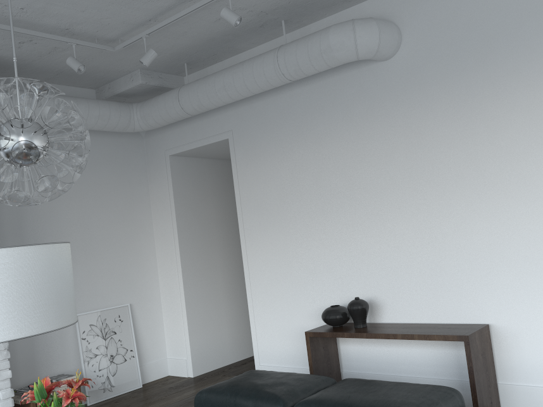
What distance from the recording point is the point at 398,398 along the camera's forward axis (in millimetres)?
3015

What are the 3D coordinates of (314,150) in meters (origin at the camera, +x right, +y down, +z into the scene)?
(0.38, -0.46, 4.94)

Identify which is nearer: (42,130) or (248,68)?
(42,130)

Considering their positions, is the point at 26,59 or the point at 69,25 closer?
the point at 69,25

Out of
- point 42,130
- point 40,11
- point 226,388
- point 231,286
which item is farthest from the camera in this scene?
point 231,286

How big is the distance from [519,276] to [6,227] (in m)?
4.38

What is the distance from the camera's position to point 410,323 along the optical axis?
433cm

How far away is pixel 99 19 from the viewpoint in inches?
170

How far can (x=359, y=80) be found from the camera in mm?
4619

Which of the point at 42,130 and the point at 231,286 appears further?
the point at 231,286

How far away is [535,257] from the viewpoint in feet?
12.4

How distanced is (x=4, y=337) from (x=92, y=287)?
4789mm

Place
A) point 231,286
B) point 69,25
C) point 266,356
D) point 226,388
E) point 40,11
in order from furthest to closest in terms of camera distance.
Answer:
point 231,286 > point 266,356 > point 69,25 > point 40,11 > point 226,388

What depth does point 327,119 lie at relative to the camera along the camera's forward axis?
484 cm

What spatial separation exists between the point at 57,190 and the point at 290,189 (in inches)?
116

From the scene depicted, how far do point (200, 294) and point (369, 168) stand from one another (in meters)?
2.70

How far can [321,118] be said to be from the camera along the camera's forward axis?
192 inches

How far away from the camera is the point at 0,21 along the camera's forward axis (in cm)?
414

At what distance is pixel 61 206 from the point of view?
5642 mm

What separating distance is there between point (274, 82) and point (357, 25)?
892 millimetres

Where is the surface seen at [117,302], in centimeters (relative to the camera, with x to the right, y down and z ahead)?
(-164, 105, 598)

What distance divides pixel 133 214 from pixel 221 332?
1685 mm

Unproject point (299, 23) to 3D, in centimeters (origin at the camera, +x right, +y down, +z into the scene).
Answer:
(24, -157, 487)
